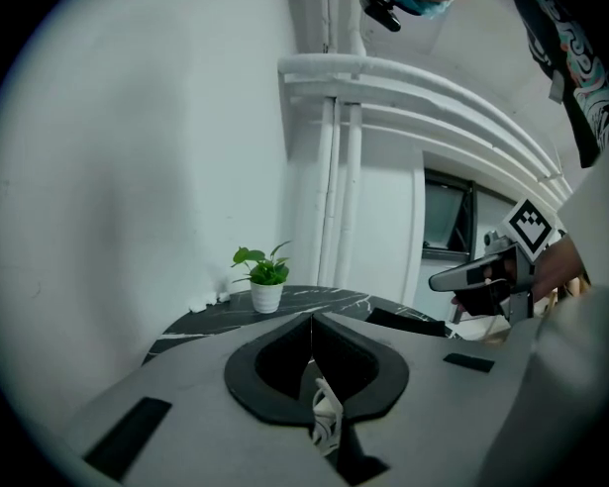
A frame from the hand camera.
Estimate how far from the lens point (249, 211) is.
around 647 millimetres
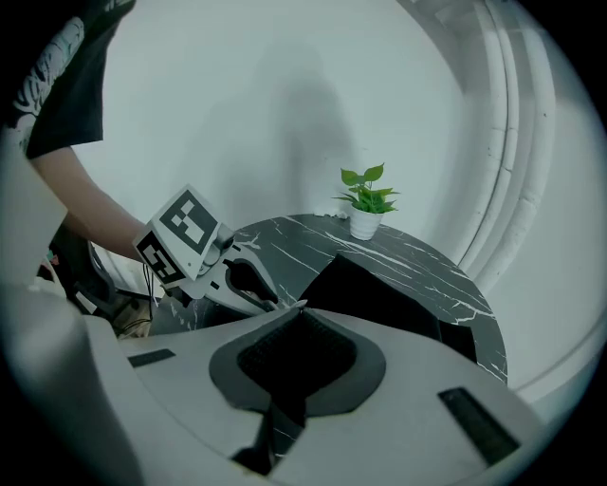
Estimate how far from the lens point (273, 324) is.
around 83 millimetres
